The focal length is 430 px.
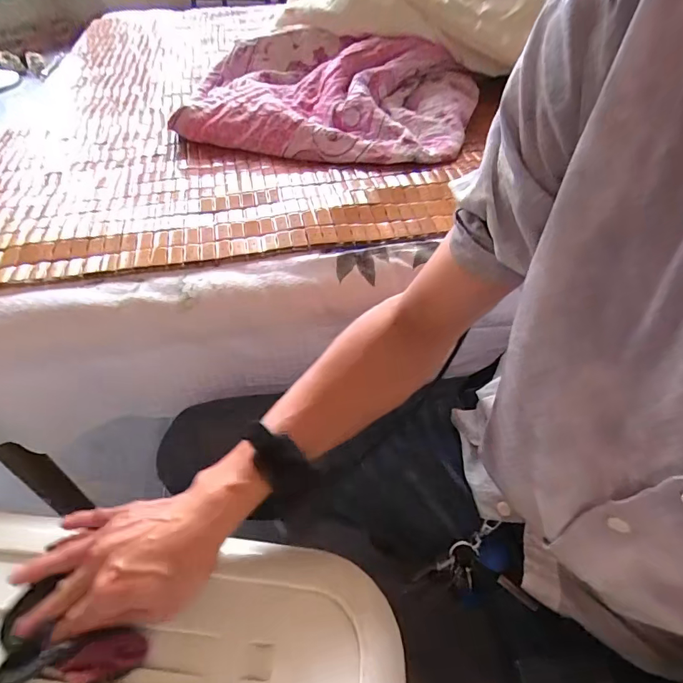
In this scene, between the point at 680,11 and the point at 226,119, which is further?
the point at 226,119

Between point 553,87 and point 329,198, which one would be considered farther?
point 329,198

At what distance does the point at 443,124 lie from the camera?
67.4 cm

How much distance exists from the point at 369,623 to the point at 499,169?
346 mm

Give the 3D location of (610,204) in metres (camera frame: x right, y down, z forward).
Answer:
(0.129, -0.066, 0.208)

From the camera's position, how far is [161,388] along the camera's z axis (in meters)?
0.528

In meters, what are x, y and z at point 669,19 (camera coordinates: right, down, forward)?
(0.128, -0.125, 0.169)

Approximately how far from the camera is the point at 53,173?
2.099 ft

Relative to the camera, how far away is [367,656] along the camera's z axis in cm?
32.2

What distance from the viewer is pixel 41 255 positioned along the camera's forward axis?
1.573ft

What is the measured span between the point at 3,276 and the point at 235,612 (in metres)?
0.418

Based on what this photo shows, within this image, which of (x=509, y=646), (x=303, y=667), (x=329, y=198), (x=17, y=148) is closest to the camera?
(x=303, y=667)

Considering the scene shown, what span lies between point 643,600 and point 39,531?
492 millimetres

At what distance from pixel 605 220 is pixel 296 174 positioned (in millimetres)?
466

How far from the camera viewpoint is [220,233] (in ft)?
1.697

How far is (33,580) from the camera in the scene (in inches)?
14.00

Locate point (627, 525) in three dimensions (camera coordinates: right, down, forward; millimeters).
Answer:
(183, 118, 278)

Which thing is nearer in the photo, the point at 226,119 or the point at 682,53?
the point at 682,53

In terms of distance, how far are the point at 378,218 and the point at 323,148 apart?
0.550 ft

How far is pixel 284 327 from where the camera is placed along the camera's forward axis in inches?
19.74

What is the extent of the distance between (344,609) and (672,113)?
378 millimetres

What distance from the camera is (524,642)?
2.068ft

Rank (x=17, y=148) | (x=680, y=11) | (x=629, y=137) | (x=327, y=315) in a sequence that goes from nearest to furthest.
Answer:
(x=680, y=11) < (x=629, y=137) < (x=327, y=315) < (x=17, y=148)
